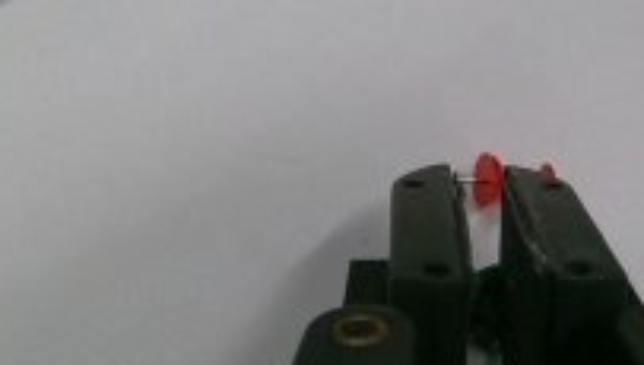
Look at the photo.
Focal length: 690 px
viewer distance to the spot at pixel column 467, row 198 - 0.116 m
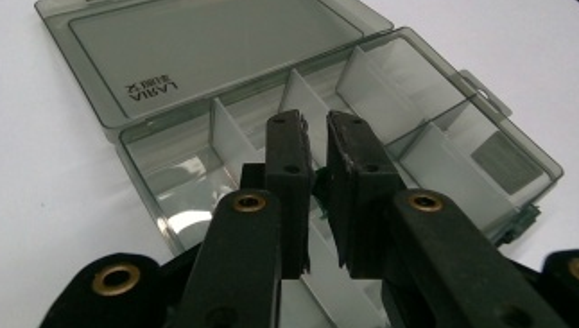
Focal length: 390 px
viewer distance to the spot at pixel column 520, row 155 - 0.225 m
